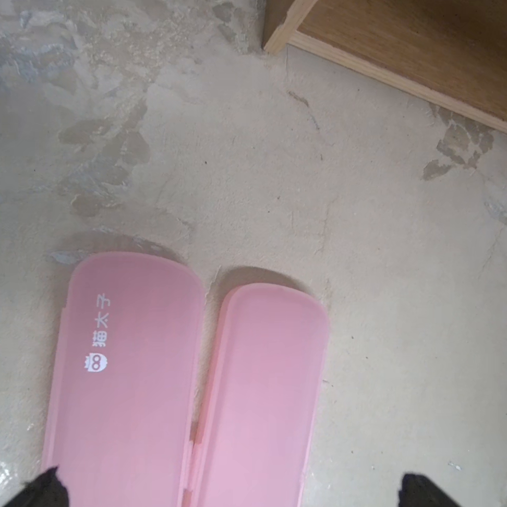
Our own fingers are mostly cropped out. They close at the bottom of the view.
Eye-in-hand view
**Question:** Determine the axial distance between the fingertips and the pink case at pixel [132, 318]. (in inches)
**Answer:** 4.0

**Question:** how much left or right till im lined up with the pink case at pixel [132, 318]
(in inches)
**Answer:** left by 2.3

